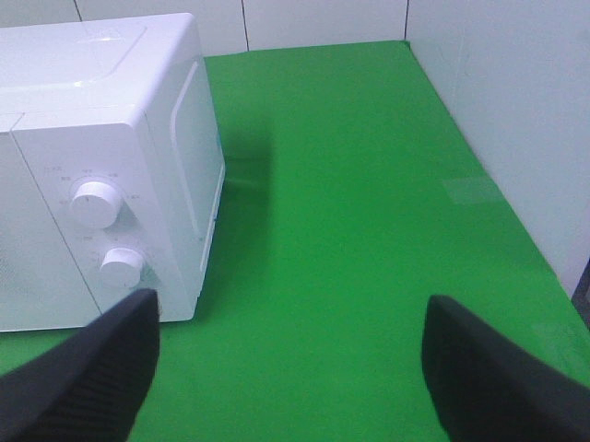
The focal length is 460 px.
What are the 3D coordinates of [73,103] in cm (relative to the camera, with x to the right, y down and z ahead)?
(-17.8, -8.1, 37.2)

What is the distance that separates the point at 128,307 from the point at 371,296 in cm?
43.4

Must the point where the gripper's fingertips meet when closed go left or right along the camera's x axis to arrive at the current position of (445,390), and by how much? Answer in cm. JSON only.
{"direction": "right", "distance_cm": 3.5}

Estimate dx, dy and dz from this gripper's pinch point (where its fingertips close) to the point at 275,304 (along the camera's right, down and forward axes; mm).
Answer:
(-23, 79, 390)

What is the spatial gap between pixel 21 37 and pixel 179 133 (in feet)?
0.768

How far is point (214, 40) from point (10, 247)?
28.53 inches

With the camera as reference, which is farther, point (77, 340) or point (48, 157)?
point (48, 157)

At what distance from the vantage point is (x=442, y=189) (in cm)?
64.5

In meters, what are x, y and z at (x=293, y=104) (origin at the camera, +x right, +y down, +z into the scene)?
(-0.004, -0.189, 0.868)

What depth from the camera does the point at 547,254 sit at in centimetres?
54.4

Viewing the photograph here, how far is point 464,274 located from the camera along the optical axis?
52.6 cm

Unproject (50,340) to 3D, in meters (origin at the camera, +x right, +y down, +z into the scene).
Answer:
(-0.259, 0.144, 0.492)

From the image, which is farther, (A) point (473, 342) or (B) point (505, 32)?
(B) point (505, 32)

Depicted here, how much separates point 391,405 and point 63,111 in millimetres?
369

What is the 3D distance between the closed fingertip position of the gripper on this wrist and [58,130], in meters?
0.292

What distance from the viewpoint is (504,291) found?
0.505 meters

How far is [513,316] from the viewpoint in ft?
1.573

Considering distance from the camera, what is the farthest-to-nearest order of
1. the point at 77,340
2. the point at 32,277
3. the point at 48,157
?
the point at 32,277, the point at 48,157, the point at 77,340

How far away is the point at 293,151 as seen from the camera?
74.7cm

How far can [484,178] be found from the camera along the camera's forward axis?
65.9cm

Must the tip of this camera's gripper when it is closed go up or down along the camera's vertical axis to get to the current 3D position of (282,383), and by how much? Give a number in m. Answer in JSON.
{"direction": "down", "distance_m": 0.139}

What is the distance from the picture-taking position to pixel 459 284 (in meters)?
0.516

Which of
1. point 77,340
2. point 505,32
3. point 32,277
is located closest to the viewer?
point 77,340

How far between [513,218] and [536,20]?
23.5 centimetres

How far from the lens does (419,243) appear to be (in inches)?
22.33

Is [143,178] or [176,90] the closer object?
[143,178]

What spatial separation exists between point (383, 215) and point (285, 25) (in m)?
0.568
